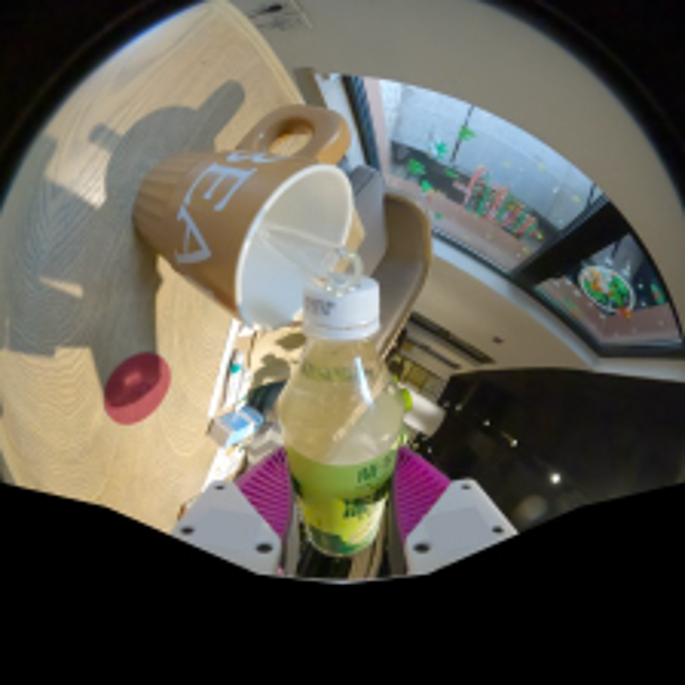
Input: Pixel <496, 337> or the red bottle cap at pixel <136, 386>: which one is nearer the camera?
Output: red bottle cap at pixel <136, 386>
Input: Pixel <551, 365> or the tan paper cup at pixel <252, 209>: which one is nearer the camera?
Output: tan paper cup at pixel <252, 209>
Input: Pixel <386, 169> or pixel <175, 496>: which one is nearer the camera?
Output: pixel <175, 496>
